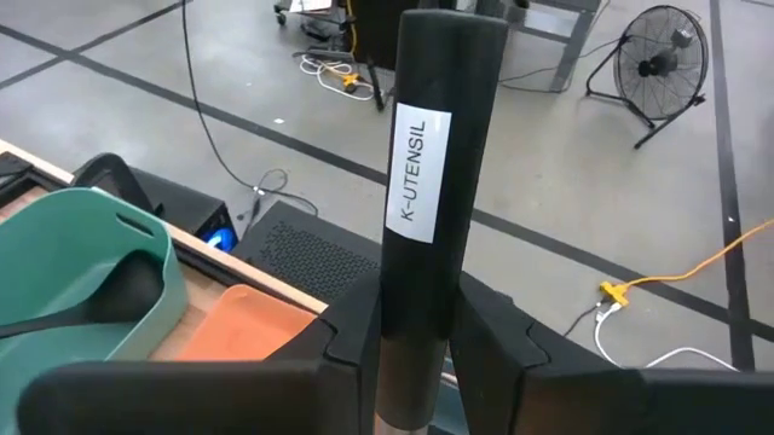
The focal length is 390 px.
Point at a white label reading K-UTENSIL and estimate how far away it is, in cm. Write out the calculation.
Pixel: (420, 139)
Endpoints: (407, 237), (424, 109)
Span in pixels = √((424 − 407)² + (237 − 109)²) = 129 px
Real span ≈ 2.7 cm
Depth = focal length × real span ÷ span in pixels = 390 × 2.7 ÷ 129 = 8.2 cm
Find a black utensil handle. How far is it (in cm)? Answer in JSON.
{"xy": [68, 318], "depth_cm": 42.0}
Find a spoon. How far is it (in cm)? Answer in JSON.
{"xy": [127, 294], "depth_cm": 45.3}
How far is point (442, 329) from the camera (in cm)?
9.7
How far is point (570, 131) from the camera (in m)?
2.177
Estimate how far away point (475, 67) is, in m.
0.072
